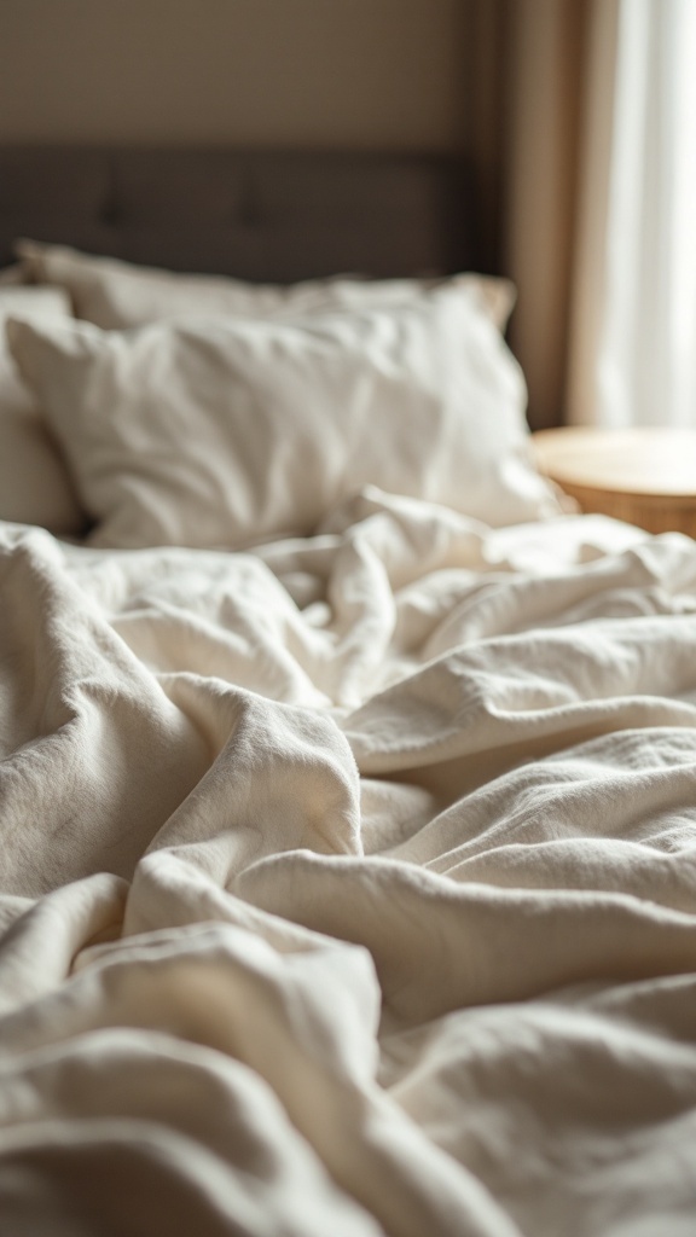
Question: Depth to the linen pillow at x=215, y=292, please. Tell me briefly.
Answer: 2.38 meters or so.

Question: Now find how far the linen pillow at x=215, y=292 is from the surface at x=401, y=736. Tell me briefly.
Answer: My estimate is 0.99 meters.

Question: camera distance: the surface at x=401, y=736 less than the surface at x=667, y=184? Reply YES or NO.
Answer: YES

Question: How much distance separates the camera from the surface at x=138, y=731? Tell me briefly.
Answer: About 1.50 meters from the camera.

Question: Find the real distance, not the image one, between the surface at x=667, y=184 and the surface at x=138, y=731. Tell me briefly.
Answer: About 1.45 meters.

Question: Guess how far the surface at x=493, y=694 is from the lens. Tell me briefly.
Answer: Somewhere near 1.60 meters.

